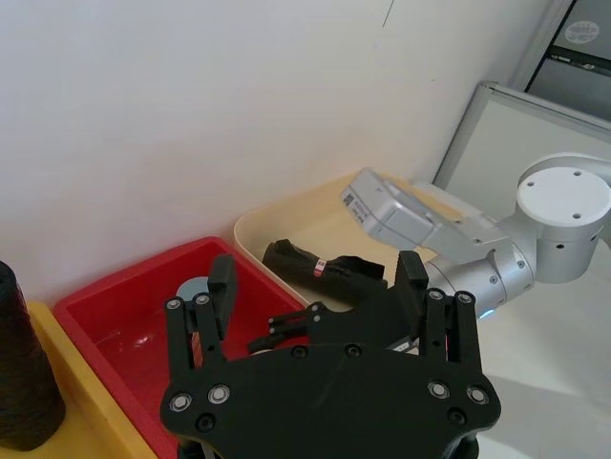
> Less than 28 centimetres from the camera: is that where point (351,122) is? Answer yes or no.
No
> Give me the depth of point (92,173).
30.3 centimetres
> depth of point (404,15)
51.9 centimetres
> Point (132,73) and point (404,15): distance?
39.9 centimetres
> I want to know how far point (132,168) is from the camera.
32.9 centimetres
